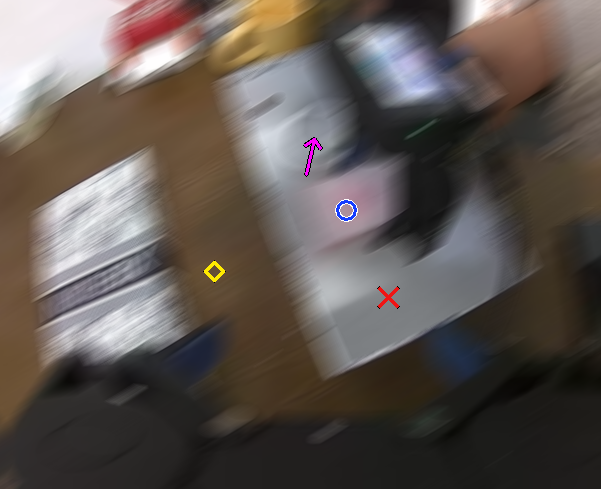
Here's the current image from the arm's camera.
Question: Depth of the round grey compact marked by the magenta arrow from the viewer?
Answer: 0.352 meters.

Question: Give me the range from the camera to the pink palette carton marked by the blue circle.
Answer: 0.326 meters.

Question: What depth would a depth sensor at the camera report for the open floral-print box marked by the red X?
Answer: 0.317 meters.

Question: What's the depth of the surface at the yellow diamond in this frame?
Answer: 0.348 meters.

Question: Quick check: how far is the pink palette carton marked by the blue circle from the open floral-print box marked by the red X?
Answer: 0.094 meters.

